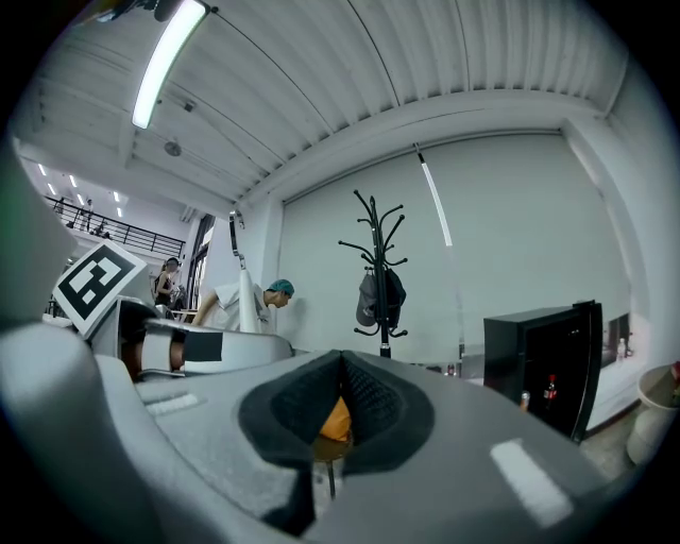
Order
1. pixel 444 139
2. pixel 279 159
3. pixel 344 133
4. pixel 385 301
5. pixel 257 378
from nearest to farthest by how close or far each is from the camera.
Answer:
1. pixel 257 378
2. pixel 385 301
3. pixel 444 139
4. pixel 344 133
5. pixel 279 159

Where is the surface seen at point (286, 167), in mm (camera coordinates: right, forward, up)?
(-681, 1751, 1290)

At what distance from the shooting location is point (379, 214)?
1.328 m

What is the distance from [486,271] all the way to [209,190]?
349.5 centimetres

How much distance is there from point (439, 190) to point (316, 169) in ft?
4.336

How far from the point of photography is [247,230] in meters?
2.125

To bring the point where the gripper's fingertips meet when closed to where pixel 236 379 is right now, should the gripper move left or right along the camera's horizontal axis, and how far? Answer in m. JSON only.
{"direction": "left", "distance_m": 0.040}

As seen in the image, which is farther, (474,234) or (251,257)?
(251,257)

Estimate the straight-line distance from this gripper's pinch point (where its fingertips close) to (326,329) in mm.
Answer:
1334

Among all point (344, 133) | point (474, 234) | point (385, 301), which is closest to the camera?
point (385, 301)

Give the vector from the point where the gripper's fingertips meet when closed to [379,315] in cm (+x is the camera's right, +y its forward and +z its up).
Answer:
(18.6, 60.3, -15.1)

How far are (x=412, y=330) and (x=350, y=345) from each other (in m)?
0.502

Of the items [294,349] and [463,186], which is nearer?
[463,186]

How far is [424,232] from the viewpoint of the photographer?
1.107 metres

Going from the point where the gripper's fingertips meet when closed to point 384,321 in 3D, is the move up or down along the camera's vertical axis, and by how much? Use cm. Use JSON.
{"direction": "down", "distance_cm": 17.7}

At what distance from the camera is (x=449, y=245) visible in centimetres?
99.5

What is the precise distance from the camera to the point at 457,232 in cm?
98.2

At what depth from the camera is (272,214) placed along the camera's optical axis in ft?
6.323

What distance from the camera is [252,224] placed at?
206.0cm

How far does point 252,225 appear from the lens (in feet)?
6.745

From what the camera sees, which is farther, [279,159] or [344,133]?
[279,159]

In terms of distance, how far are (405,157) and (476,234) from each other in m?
0.978

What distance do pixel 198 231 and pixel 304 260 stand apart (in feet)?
23.130

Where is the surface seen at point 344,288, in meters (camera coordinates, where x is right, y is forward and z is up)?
(0.033, 1.349, -0.153)

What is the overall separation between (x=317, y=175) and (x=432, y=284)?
65.95 inches

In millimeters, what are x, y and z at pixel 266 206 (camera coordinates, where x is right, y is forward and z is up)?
(-1005, 1966, 860)

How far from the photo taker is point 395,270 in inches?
45.83
